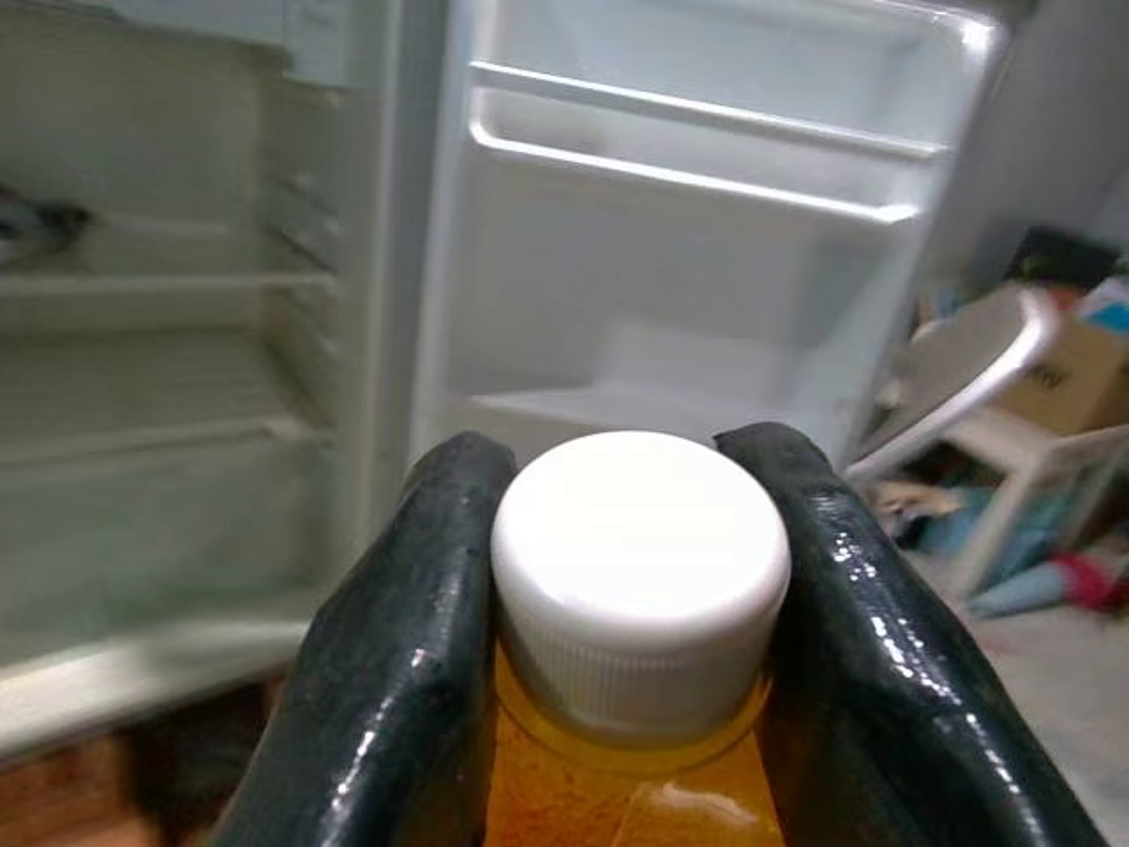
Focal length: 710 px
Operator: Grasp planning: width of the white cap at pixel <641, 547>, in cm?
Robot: 2.6 centimetres
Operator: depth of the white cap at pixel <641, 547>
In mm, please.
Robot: 64 millimetres
